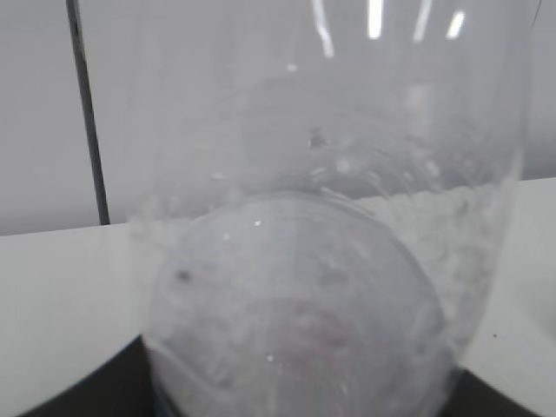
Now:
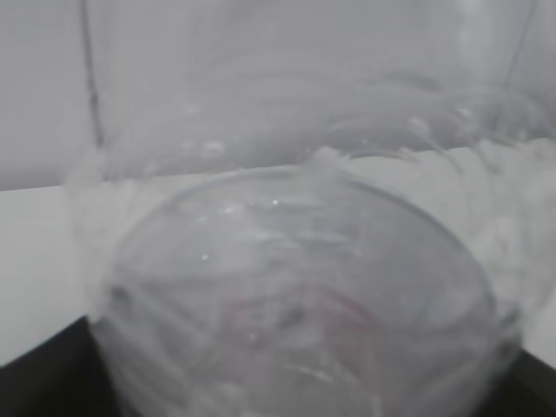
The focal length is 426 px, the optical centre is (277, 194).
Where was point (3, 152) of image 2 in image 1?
[14, 197]
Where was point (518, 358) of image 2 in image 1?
on the gripper
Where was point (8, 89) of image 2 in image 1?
[21, 139]
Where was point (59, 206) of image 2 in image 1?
[67, 250]
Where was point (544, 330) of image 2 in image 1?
[532, 378]
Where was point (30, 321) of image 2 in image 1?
[39, 369]
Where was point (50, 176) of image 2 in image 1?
[58, 219]
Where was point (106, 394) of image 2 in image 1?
on the gripper
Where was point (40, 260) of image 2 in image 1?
[48, 306]
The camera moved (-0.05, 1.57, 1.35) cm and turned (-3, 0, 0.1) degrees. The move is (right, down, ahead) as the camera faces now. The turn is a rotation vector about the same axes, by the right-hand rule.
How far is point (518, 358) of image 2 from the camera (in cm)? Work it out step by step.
Match in image 1: it moves with the camera, so can't triangulate
Estimated depth ≈ 8.7 cm
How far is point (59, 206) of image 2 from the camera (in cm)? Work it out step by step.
Match in image 1: (67, 250)
Lens distortion: small
Without the rotation = (67, 250) rotated by (3, 0, -0.1) degrees = (68, 228)
Disparity in y = 228 - 206 = 22 px
Pixels from centre = 228 - 194 = 34 px
Depth = (focal length · move down - pixels from centre · move ahead) / disparity = (426 · 1.57 - 34 · 1.35) / 22 = (668.82 - 45.9) / 22 = 622.92 / 22 = 28.3 cm
